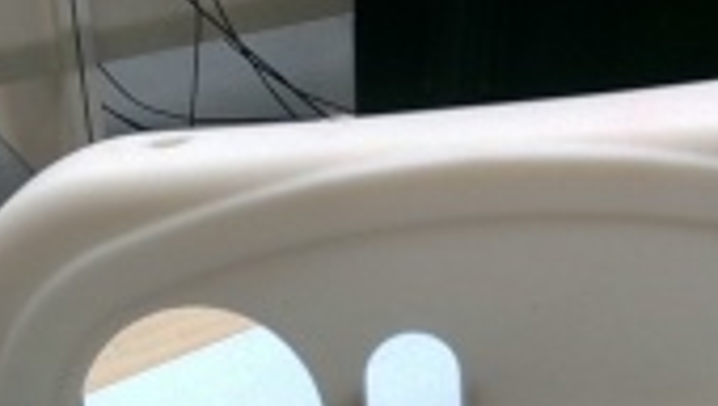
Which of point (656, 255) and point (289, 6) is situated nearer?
point (656, 255)

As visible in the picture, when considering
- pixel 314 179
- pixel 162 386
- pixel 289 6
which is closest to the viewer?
pixel 314 179

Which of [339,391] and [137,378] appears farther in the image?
[137,378]

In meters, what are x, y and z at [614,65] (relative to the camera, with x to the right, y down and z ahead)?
(0.359, -0.192, 1.285)

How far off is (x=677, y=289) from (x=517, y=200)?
1.5 centimetres

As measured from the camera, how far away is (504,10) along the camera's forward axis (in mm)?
1435

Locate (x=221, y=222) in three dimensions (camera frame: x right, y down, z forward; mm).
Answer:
(-10, 1, 67)

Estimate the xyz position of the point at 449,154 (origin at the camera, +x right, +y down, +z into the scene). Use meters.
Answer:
(0.007, -0.003, 0.066)

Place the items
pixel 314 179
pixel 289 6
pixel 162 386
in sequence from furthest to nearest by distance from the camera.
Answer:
1. pixel 289 6
2. pixel 162 386
3. pixel 314 179

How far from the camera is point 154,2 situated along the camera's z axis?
169.3cm

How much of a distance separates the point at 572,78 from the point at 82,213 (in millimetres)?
1353

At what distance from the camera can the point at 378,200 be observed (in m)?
0.07

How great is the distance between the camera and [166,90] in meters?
2.29

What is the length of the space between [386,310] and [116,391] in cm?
36.6

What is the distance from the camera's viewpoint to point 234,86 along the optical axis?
7.659 feet

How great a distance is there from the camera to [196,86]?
7.432ft

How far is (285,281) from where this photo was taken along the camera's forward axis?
69 mm

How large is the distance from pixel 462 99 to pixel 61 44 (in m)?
0.72

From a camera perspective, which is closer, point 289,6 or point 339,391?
point 339,391

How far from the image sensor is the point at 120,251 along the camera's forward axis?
68 mm

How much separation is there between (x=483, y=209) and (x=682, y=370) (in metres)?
0.02

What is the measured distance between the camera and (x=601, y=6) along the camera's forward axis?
50.08 inches
